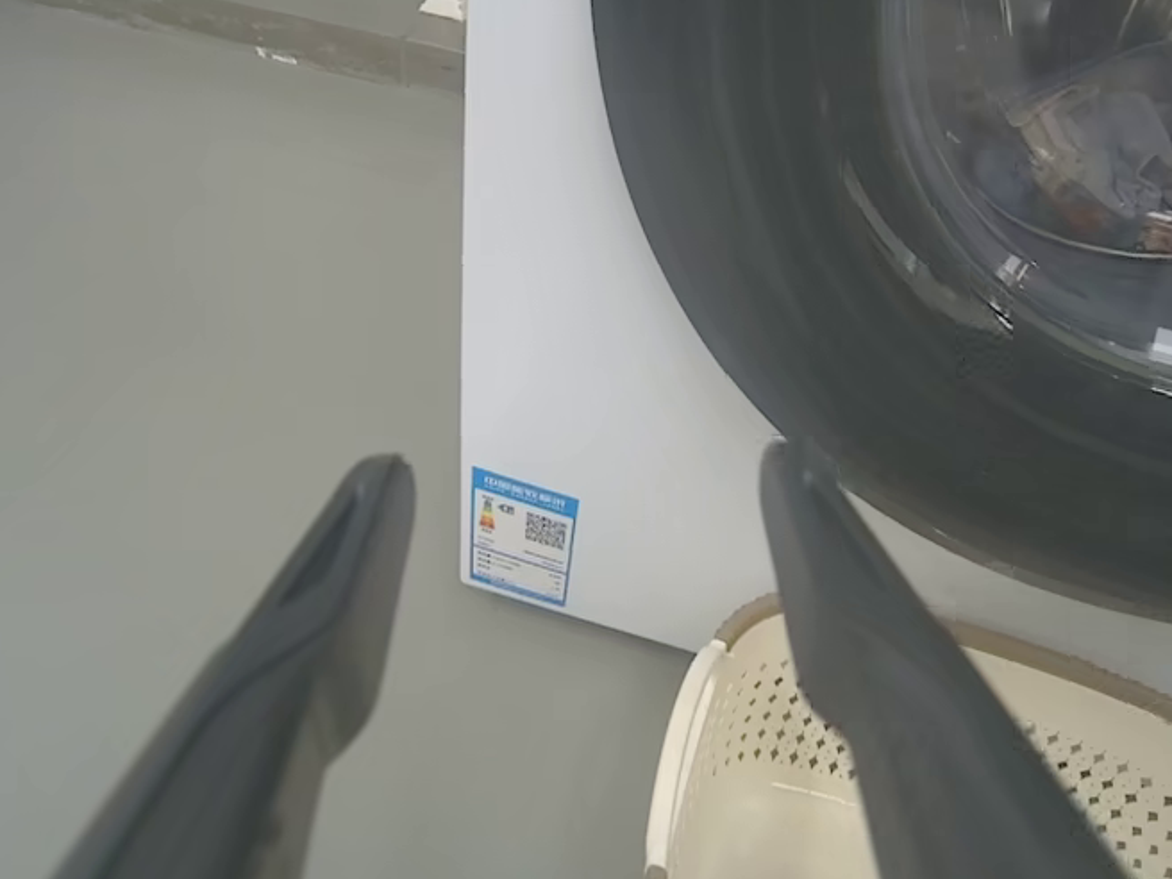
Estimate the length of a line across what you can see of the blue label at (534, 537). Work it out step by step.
Real size ≈ 6.4 cm
Endpoints: (471, 531), (572, 542)
Size in pixels = sqrt((572 - 471)^2 + (542 - 531)^2) = 102 px
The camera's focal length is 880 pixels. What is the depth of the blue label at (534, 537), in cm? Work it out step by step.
Distance = focal length * real size / size in pixels = 880 * 6.4 / 102 = 55.2 cm
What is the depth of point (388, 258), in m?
0.841
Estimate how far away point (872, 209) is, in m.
0.329
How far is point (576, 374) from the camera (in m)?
0.433
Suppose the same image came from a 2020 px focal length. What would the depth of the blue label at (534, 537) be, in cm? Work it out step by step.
Distance = focal length * real size / size in pixels = 2020 * 6.4 / 102 = 126.7 cm
